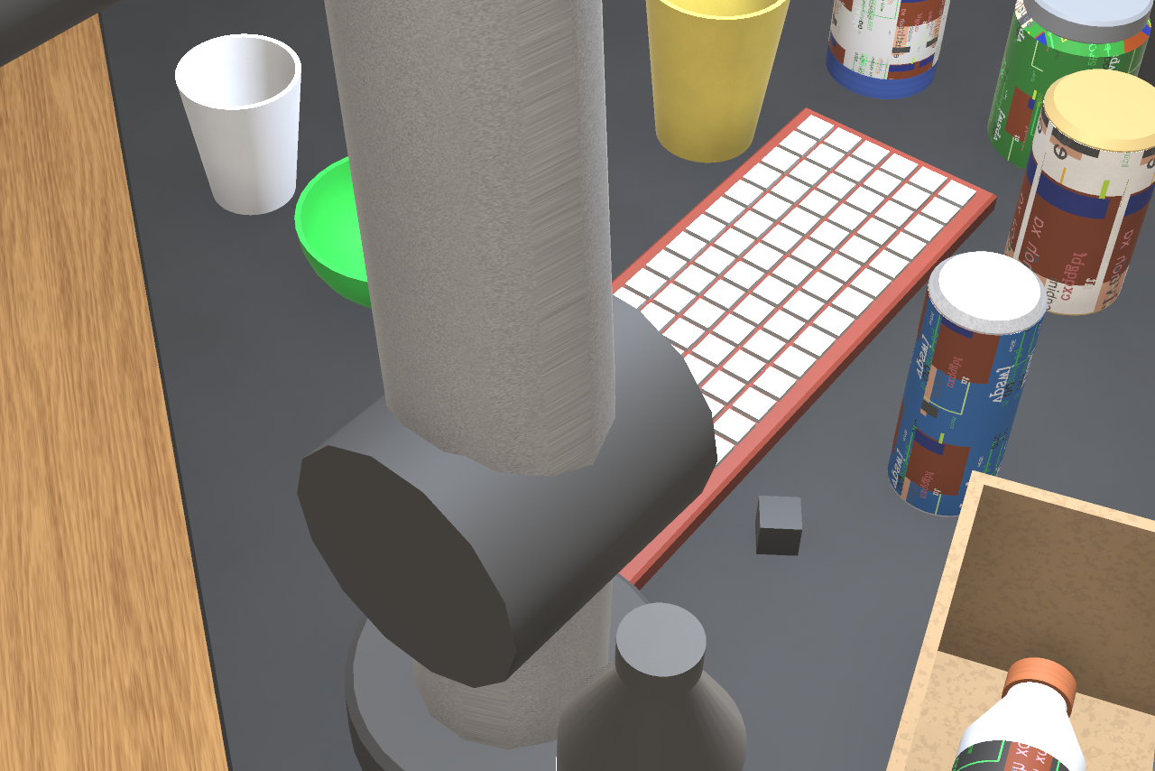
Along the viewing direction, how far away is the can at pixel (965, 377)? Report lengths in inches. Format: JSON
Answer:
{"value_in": 32.5}
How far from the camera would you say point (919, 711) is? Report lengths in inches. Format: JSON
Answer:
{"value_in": 26.8}
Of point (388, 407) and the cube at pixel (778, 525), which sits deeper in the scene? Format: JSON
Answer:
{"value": "cube at pixel (778, 525)"}
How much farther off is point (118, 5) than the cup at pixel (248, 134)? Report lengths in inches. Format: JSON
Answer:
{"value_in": 7.4}
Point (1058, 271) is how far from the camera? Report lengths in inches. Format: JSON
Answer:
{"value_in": 38.4}
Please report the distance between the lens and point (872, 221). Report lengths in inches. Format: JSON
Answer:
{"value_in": 40.3}
